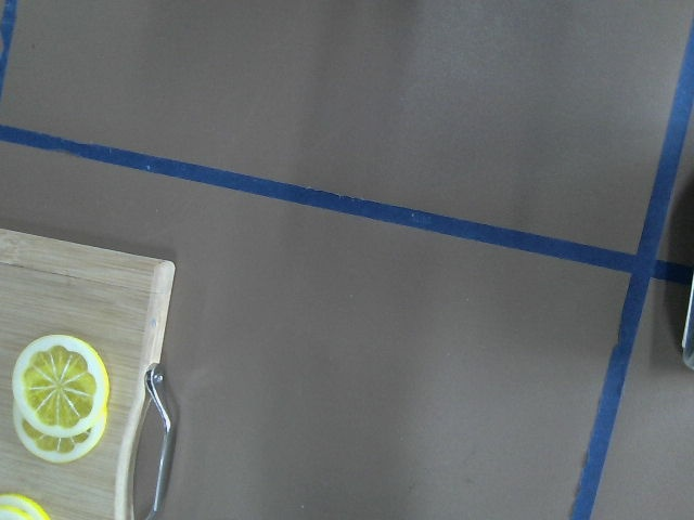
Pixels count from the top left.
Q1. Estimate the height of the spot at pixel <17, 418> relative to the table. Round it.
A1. About 2 cm

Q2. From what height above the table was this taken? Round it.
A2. About 28 cm

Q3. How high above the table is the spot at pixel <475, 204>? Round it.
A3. About 0 cm

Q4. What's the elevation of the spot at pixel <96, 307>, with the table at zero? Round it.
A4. About 2 cm

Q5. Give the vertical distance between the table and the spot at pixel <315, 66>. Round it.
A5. About 0 cm

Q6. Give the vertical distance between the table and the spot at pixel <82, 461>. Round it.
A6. About 2 cm

